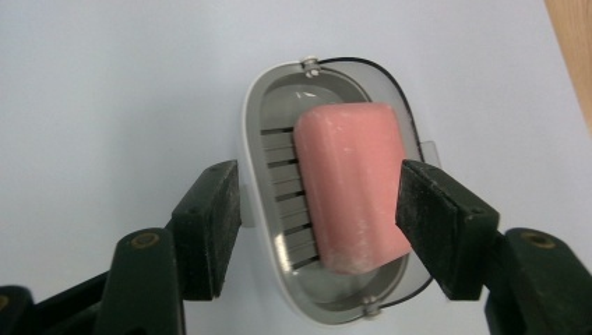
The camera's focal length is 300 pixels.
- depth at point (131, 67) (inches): 7.7
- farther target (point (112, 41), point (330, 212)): point (112, 41)
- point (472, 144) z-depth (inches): 7.9
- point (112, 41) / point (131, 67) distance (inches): 0.9
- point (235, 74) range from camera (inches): 7.8
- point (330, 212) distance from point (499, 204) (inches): 5.2
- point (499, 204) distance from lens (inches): 7.8
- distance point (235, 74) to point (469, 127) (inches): 6.3
